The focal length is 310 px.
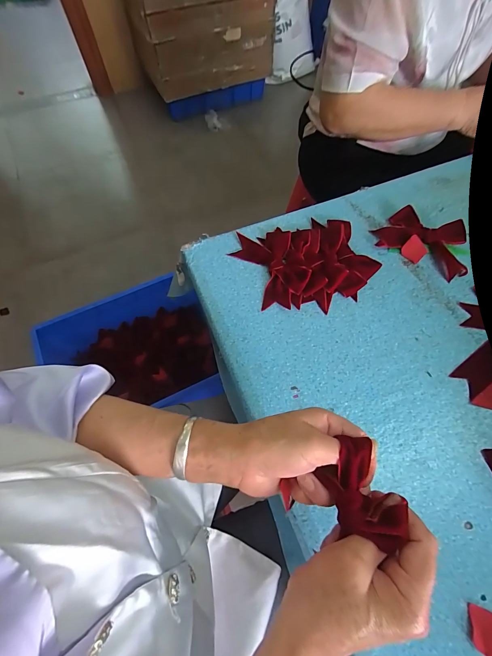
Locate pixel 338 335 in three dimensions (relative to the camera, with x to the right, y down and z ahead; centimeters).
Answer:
(12.8, 1.1, 42.3)

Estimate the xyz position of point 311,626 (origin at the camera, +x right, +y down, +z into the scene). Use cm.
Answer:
(4.3, 19.6, 20.2)

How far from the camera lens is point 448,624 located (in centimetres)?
29.1

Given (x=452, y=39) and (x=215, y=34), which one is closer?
(x=452, y=39)

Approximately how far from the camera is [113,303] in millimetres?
1029

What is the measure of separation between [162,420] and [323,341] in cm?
23.8

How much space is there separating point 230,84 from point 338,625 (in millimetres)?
2218

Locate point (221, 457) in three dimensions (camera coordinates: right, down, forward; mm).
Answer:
(-20, 107, 254)

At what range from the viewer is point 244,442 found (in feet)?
0.806

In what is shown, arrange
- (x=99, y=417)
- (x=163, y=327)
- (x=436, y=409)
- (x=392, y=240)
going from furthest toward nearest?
(x=163, y=327)
(x=392, y=240)
(x=436, y=409)
(x=99, y=417)

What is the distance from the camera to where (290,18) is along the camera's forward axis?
5.446ft

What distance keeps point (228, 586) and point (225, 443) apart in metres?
0.235

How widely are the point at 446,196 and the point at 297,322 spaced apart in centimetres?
36.6

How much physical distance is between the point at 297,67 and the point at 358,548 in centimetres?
239.0

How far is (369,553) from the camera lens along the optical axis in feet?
0.705

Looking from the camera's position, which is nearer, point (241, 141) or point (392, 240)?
point (392, 240)

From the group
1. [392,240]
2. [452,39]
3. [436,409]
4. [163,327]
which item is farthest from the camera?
[163,327]

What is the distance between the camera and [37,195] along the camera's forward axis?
5.325ft

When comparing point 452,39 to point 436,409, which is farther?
point 452,39

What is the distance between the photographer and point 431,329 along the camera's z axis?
0.426m

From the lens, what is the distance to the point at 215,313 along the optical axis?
43.6 cm

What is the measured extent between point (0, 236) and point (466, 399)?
6.259 feet

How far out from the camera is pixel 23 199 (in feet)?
5.297
